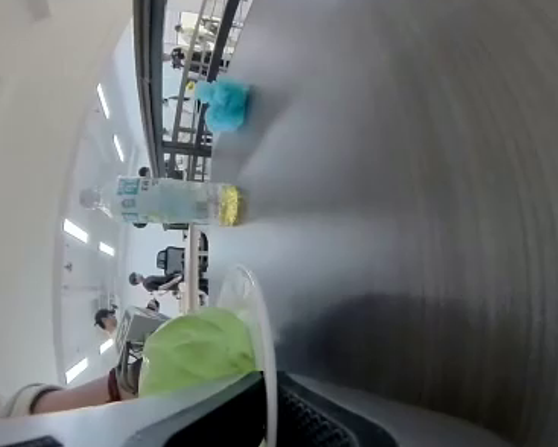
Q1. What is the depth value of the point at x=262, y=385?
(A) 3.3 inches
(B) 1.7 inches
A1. (A) 3.3 inches

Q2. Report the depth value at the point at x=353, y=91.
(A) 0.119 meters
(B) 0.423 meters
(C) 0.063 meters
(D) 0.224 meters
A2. (A) 0.119 meters

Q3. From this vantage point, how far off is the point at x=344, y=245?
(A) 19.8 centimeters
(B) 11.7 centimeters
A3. (B) 11.7 centimeters

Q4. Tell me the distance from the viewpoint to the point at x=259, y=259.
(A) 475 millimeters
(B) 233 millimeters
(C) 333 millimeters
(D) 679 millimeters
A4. (B) 233 millimeters

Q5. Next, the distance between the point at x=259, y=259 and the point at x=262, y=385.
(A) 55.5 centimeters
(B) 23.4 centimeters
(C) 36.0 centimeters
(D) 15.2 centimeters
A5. (D) 15.2 centimeters

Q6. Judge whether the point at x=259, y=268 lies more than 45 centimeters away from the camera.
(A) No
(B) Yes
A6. (A) No

